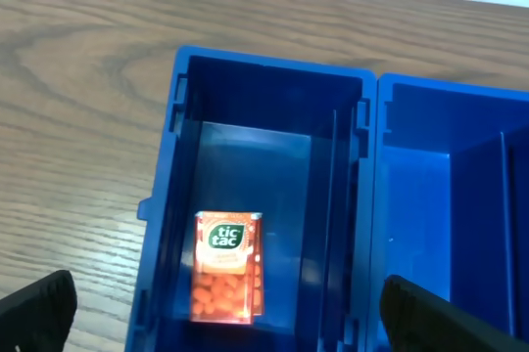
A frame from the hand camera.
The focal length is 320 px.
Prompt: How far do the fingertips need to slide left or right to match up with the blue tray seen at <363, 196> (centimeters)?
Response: 6.0 right

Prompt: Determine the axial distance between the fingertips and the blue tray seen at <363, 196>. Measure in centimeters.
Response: 5.6

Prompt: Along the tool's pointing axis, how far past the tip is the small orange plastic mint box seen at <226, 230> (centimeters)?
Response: 7.5

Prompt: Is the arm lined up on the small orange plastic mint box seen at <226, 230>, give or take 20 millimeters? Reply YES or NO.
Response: NO

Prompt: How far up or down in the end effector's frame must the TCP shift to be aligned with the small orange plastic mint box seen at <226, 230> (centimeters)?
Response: 3.1 down

